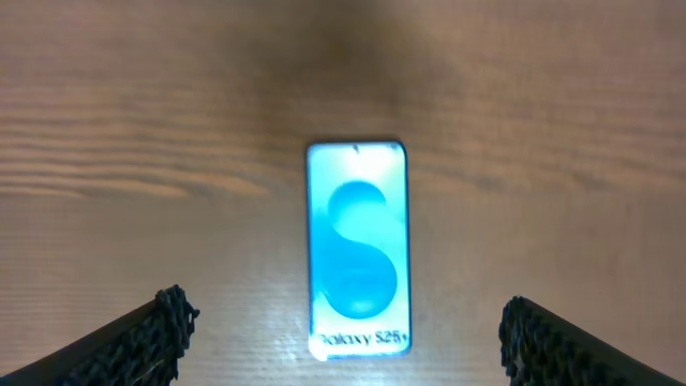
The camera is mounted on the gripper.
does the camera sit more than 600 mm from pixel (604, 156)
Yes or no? no
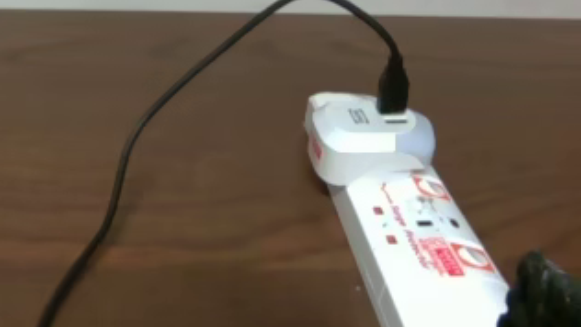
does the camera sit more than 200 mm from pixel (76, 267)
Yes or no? yes
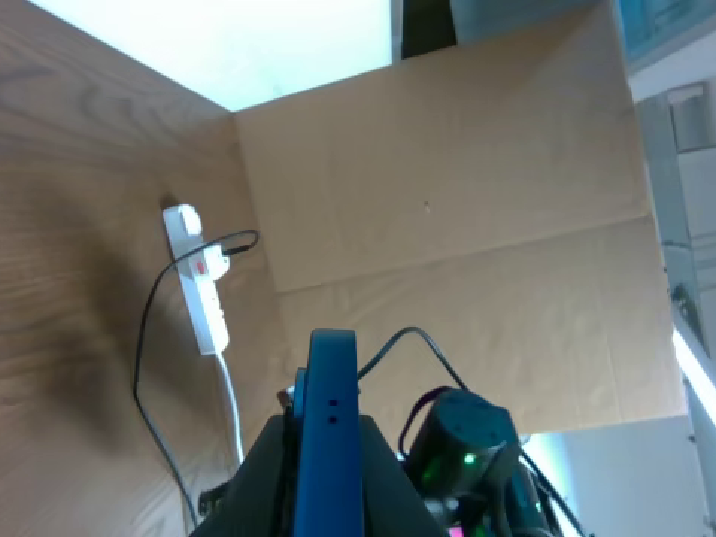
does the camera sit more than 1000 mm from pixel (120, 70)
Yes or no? no
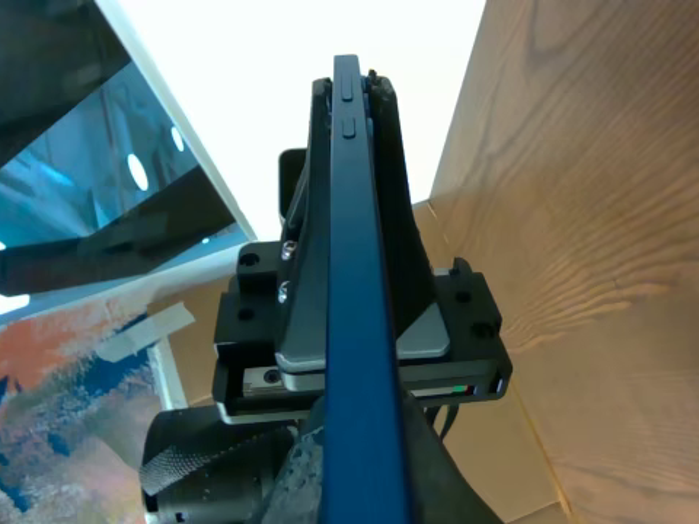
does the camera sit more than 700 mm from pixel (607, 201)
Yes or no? no
